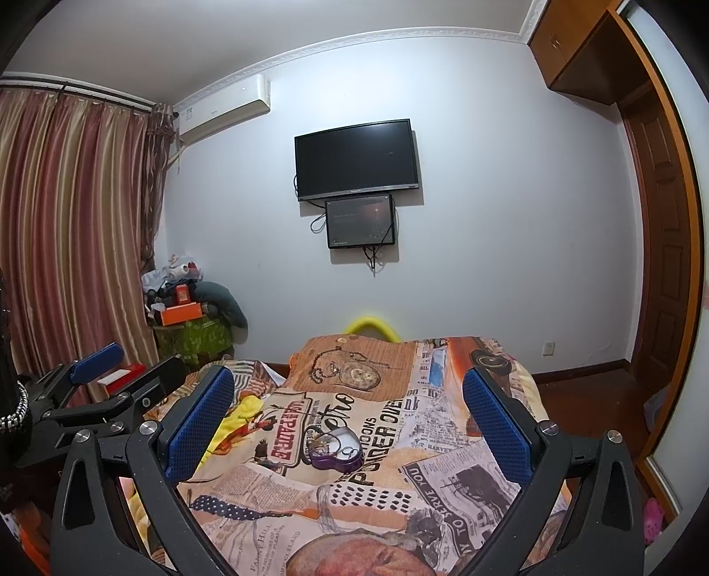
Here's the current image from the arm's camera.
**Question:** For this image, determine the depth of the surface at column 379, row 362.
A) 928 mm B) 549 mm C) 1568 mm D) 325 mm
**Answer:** A

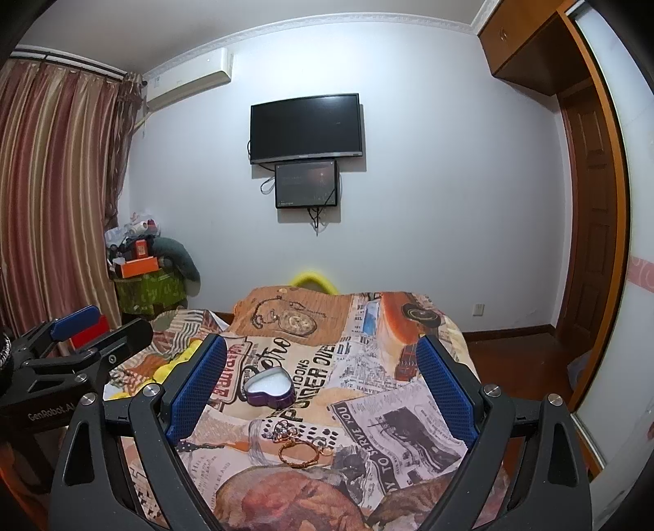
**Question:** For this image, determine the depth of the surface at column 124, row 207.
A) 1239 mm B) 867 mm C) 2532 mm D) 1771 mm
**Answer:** D

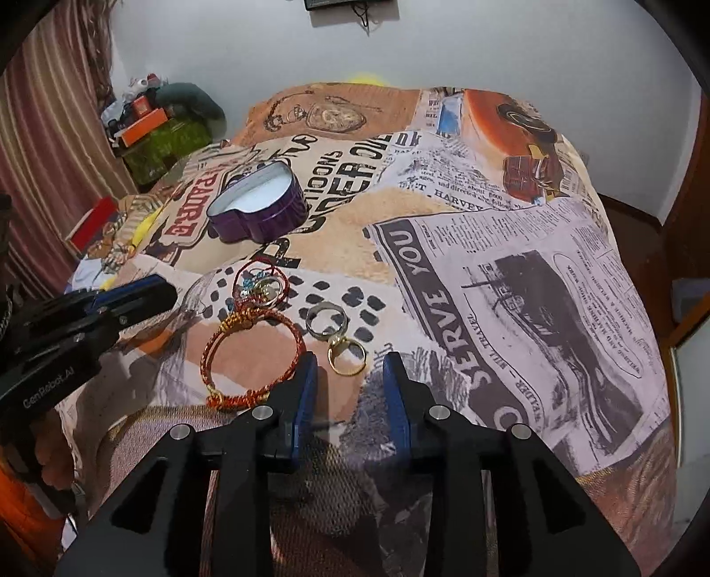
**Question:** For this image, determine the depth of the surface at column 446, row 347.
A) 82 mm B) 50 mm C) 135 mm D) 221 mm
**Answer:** C

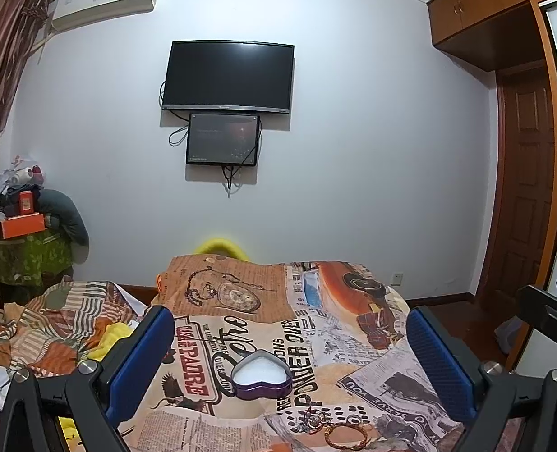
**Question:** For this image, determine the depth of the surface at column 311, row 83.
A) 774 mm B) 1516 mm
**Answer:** B

